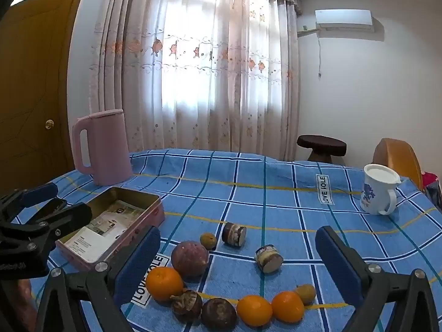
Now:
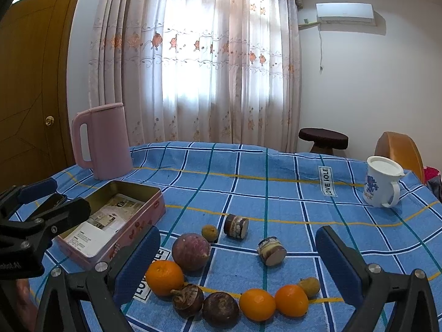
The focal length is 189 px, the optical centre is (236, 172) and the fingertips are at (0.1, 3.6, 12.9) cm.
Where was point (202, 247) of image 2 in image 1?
[200, 254]
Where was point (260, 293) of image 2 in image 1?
[257, 300]
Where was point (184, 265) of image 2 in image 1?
[183, 272]
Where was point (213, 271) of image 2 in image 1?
[211, 278]
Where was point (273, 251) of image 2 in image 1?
[270, 258]
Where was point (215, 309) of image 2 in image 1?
[214, 314]
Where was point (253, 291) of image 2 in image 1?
[250, 297]
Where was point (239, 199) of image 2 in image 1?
[237, 207]
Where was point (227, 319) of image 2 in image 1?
[225, 324]
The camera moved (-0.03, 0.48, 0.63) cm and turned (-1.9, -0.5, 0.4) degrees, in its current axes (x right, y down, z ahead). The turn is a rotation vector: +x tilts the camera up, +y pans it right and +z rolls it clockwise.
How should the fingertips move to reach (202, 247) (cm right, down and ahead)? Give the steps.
Same point in image 1: (200, 254)
Lens distortion: small
With the camera's turn undone = (200, 254) rotated by (1.9, 0.5, -0.4) degrees = (203, 247)
Shift in x = 203 - 202 = 1 px, too small to triangulate
Depth ~ 21.6 cm
Right of the camera ~ -4.3 cm
Down from the camera ~ 9.1 cm
Offset = (right, down, depth) - fingertips = (-4.3, 9.1, 21.6) - (0.1, 3.6, 12.9) = (-4.4, 5.5, 8.7) cm
If I closed now, would that point be between the fingertips? no
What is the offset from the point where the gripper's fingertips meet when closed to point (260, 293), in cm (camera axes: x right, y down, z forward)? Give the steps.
Same point in image 1: (257, 300)
Lens distortion: too large to triangulate
Depth ~ 16.2 cm
Right of the camera ~ 2.3 cm
Down from the camera ~ 12.3 cm
Offset = (right, down, depth) - fingertips = (2.3, 12.3, 16.2) - (0.1, 3.6, 12.9) = (2.2, 8.7, 3.3) cm
If I closed now, would that point be between the fingertips? no
